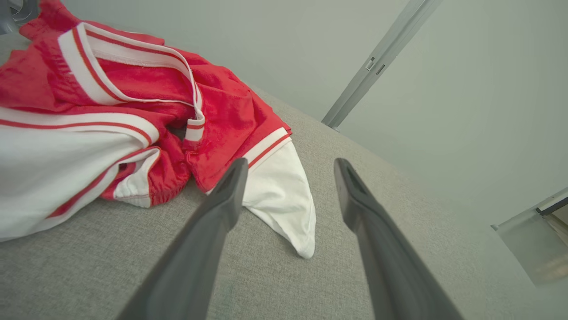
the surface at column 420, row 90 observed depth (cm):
69.6
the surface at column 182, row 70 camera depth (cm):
20.4
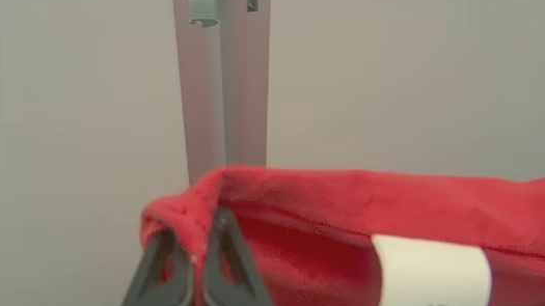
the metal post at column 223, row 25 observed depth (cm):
34.2
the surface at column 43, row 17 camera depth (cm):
27.7
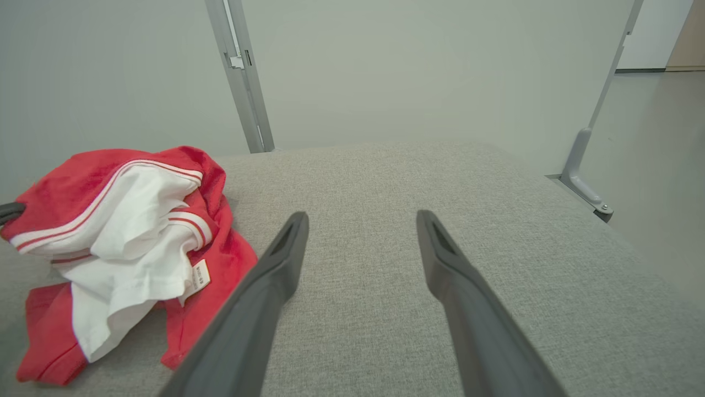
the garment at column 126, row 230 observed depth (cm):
18.4
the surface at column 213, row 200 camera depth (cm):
26.5
